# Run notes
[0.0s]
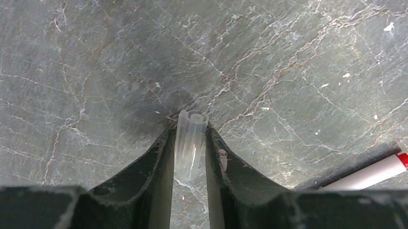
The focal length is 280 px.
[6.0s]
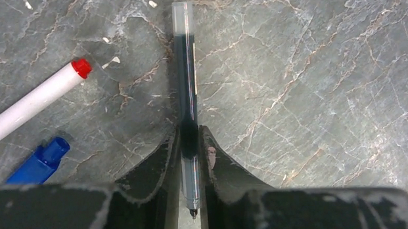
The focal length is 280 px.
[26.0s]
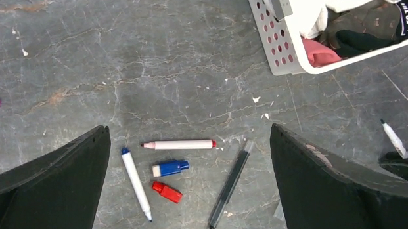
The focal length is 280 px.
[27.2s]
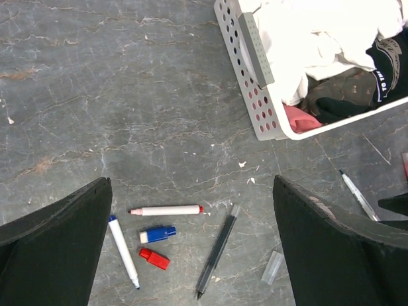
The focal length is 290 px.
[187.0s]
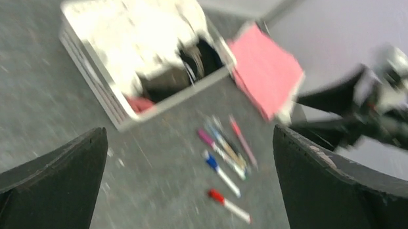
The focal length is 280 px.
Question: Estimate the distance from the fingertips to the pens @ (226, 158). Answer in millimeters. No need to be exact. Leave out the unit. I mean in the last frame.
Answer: 444

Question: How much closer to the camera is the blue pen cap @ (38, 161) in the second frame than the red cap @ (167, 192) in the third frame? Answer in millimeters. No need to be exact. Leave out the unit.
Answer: 181

